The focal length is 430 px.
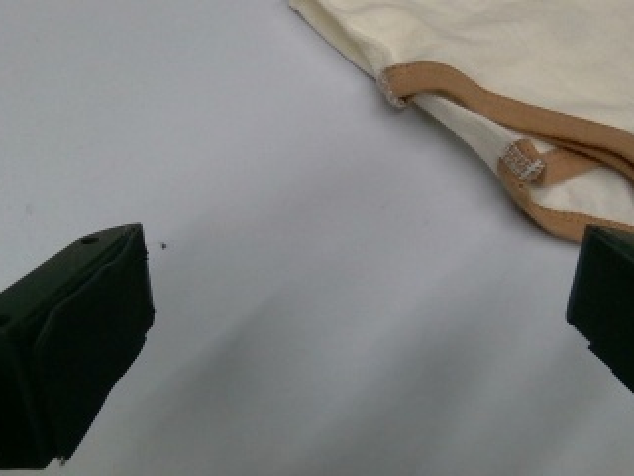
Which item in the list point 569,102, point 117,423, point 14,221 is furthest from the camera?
point 569,102

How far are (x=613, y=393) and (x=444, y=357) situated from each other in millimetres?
46

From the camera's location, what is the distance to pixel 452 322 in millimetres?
122

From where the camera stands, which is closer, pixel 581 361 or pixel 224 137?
pixel 581 361

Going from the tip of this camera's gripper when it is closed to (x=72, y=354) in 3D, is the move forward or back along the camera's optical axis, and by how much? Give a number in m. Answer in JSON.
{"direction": "back", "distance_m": 0.047}

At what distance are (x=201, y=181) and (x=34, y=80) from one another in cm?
7.8

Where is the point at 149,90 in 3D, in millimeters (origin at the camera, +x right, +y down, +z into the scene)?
(-61, -54, 157)

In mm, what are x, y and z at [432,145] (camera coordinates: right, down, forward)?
(41, -32, 149)

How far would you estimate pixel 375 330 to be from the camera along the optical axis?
120 millimetres

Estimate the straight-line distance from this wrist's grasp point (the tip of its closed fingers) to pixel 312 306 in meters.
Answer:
0.022

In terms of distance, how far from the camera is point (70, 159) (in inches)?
5.62

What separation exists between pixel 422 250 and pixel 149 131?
3.96 inches

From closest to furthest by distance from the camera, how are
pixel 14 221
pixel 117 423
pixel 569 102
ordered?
1. pixel 117 423
2. pixel 14 221
3. pixel 569 102

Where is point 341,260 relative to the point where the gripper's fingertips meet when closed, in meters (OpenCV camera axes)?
(-0.006, 0.000, 0.017)

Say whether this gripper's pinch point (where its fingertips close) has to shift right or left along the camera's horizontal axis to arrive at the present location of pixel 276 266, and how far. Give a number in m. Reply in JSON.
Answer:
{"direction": "left", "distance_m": 0.025}

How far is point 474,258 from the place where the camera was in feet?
0.428

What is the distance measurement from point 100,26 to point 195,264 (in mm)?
113

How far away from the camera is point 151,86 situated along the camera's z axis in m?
0.158

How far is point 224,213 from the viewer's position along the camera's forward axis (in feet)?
0.444

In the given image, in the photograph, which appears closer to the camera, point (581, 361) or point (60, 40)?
point (581, 361)

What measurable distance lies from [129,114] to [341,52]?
3.25 inches

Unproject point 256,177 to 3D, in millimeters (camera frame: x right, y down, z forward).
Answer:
(-20, -20, 142)

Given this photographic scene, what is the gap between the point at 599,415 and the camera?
11.1 cm

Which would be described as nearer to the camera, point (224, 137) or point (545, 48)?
point (224, 137)

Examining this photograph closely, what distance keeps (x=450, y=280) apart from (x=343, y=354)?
3.9 cm

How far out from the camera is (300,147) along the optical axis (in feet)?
0.484

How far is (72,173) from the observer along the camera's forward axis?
0.141 metres
